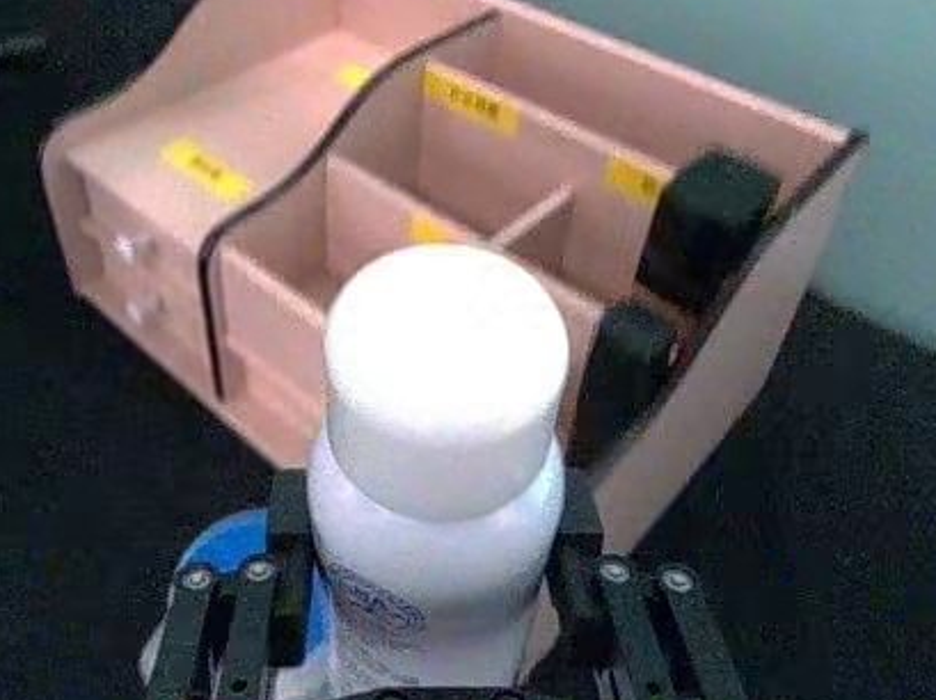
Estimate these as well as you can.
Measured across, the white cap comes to 3.1 centimetres.
